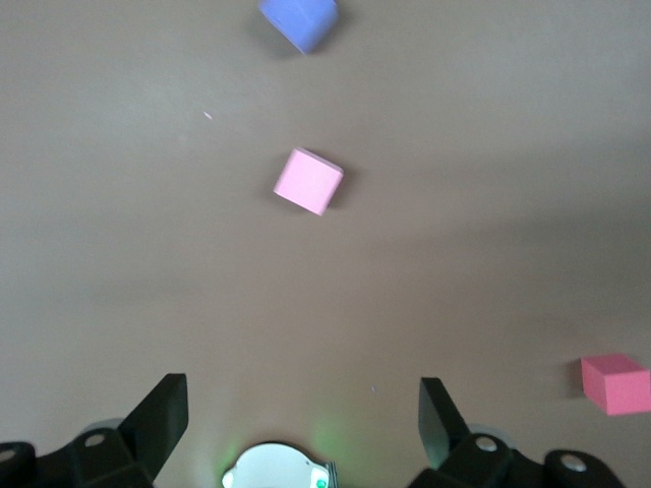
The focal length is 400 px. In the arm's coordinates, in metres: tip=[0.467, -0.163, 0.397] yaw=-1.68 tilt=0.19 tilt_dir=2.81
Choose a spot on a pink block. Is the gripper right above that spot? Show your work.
Pink block: at (307, 182)
Where the gripper would land: (332, 215)
Offset right in the image ≈ -0.028 m
Offset up in the image ≈ 0.052 m
Image right, in the arm's axes = (cos(yaw), sin(yaw)) = (cos(-1.68), sin(-1.68)) = (-0.109, -0.994)
Image up, in the arm's axes = (-sin(yaw), cos(yaw)) = (0.994, -0.109)
Move = offset right * image right + offset up * image up = -0.028 * (-0.109, -0.994) + 0.052 * (0.994, -0.109) = (0.055, 0.022) m
Goal = tip + move = (0.467, -0.163) + (0.055, 0.022) = (0.522, -0.141) m
Distance to move = sqrt(0.055^2 + 0.022^2) = 0.059 m
Lined up (within 0.02 m)? 0.059 >= 0.02, so no
